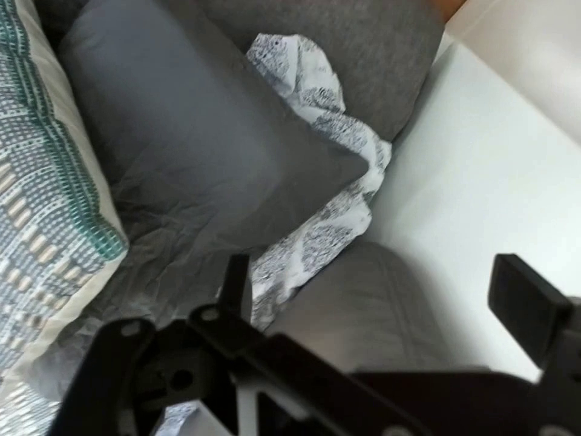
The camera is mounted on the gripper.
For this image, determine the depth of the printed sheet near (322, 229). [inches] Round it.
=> 25
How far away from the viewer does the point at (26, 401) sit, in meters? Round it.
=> 0.64
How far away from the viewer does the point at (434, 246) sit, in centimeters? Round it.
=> 65
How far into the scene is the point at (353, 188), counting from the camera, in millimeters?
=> 630
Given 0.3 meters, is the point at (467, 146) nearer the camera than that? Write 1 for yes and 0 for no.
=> 0
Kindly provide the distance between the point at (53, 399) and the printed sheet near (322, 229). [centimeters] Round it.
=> 47
